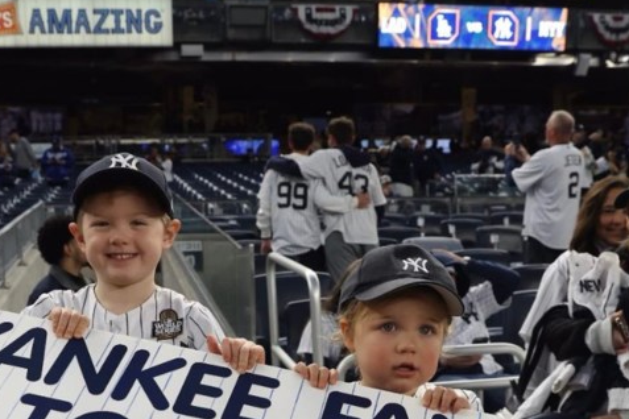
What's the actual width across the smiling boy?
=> About 0.25 m
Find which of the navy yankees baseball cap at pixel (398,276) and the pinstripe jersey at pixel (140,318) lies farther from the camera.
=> The pinstripe jersey
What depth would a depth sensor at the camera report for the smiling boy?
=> About 1.97 m
